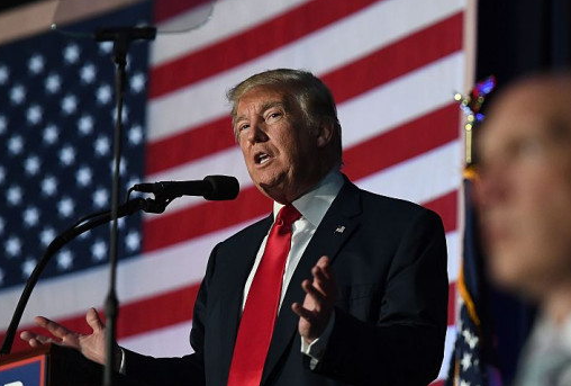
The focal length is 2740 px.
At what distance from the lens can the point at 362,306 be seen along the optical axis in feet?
20.0

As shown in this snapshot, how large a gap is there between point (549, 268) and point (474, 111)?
6548 millimetres

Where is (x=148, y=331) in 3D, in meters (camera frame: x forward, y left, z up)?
(13.04, 0.65, -0.66)

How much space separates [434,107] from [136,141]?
2.99 m

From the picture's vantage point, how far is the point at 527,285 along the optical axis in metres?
2.63

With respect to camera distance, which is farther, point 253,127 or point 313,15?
point 313,15

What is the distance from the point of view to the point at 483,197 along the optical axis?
270cm

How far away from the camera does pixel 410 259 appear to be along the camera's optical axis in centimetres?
613

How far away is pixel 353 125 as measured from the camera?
1175 cm

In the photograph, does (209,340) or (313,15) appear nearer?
(209,340)

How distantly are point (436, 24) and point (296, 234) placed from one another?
474 cm

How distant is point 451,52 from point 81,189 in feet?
11.5

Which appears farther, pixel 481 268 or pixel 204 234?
pixel 204 234

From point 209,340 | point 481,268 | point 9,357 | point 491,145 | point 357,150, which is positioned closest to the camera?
point 491,145

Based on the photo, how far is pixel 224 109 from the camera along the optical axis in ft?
42.9

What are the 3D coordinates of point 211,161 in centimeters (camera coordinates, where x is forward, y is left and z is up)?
(1299, 35, 15)

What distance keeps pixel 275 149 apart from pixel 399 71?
477cm

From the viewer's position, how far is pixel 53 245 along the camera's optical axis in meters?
6.19

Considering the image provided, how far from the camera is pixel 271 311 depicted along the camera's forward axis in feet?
20.6

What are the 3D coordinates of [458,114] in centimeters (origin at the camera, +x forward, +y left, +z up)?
(1085, -68, 31)

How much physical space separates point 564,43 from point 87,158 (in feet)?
14.6

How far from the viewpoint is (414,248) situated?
6.16 m

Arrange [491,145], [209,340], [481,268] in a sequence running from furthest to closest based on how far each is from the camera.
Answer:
[481,268] → [209,340] → [491,145]
